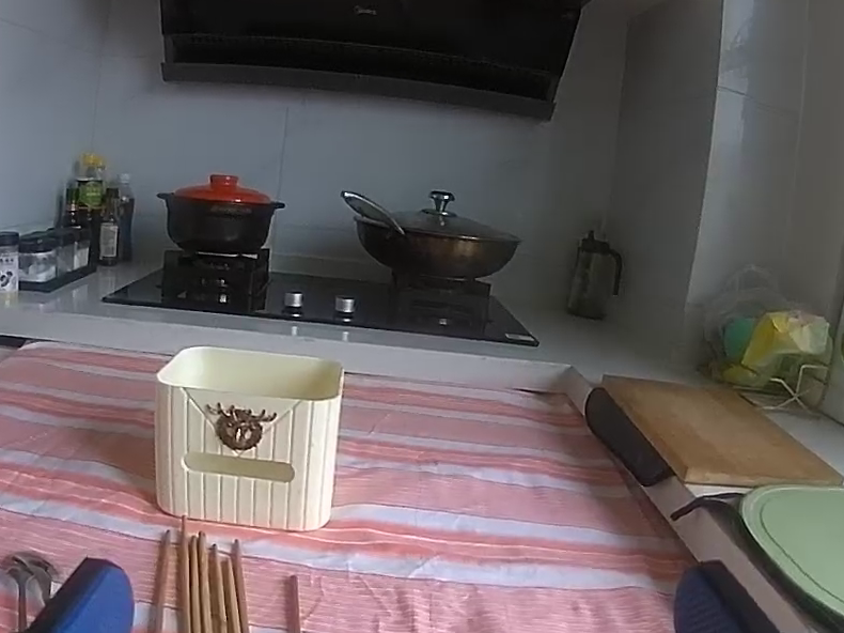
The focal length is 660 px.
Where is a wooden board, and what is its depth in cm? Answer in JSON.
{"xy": [712, 436], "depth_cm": 70.1}
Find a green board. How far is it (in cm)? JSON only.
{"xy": [842, 546], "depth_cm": 46.5}
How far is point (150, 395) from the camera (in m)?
0.812
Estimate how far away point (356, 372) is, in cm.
99.6
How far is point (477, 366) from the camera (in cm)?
100.4
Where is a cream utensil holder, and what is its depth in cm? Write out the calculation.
Pixel: (249, 427)
Endpoints: (154, 430), (335, 446)
Apparent size = √((335 − 154)² + (446 − 430)²) = 182 px
True size ≈ 15.7 cm
Distance from the camera = focal length × true size ÷ apparent size = 660 × 15.7 ÷ 182 = 56.9 cm
